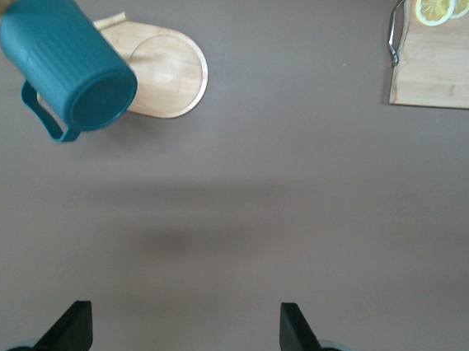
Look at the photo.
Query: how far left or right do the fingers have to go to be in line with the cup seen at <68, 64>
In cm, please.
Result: left by 10 cm
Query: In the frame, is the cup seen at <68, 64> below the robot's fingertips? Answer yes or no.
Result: no
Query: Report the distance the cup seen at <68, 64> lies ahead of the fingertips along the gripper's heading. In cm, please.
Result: approximately 10 cm
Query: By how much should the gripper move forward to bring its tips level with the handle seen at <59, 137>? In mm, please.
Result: approximately 180 mm
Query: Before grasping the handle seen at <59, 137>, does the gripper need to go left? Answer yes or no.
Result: yes
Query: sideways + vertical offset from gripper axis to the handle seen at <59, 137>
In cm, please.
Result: left by 15 cm, then up by 10 cm
